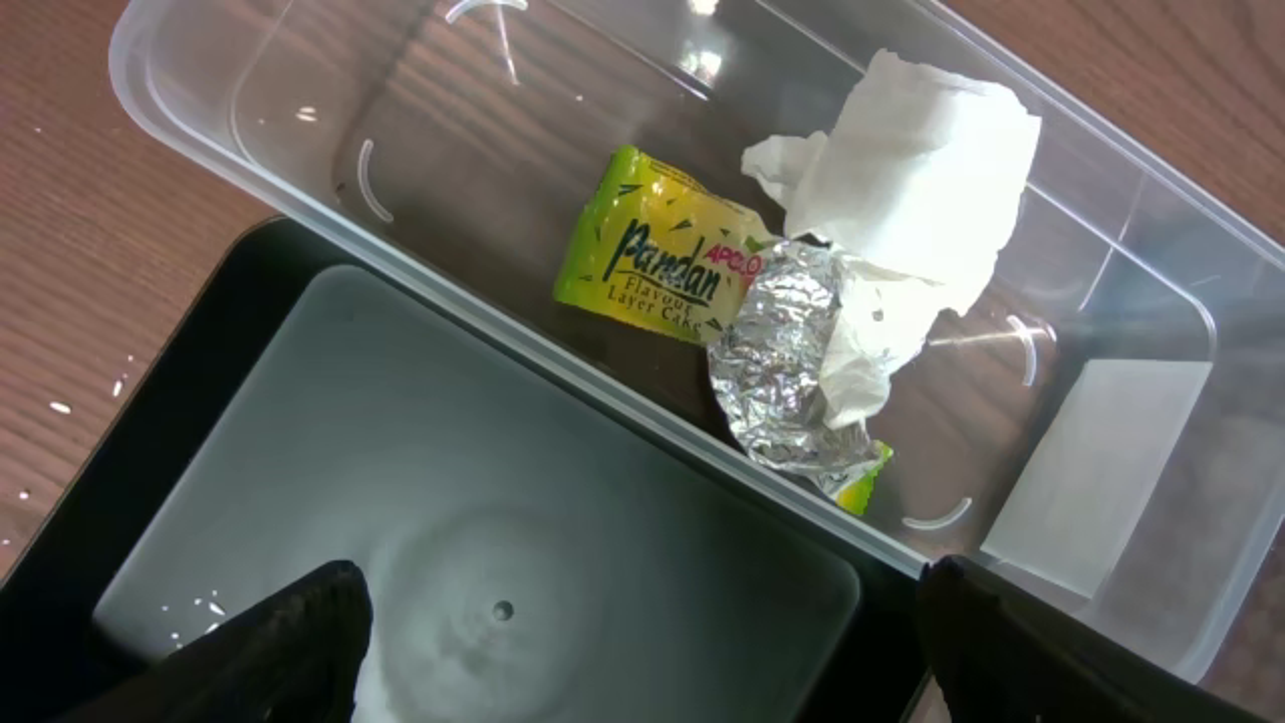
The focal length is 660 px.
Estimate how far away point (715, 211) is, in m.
0.224
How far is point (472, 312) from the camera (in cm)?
15.2
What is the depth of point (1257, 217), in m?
0.296
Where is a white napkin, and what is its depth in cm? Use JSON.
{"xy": [904, 189], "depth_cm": 20.0}
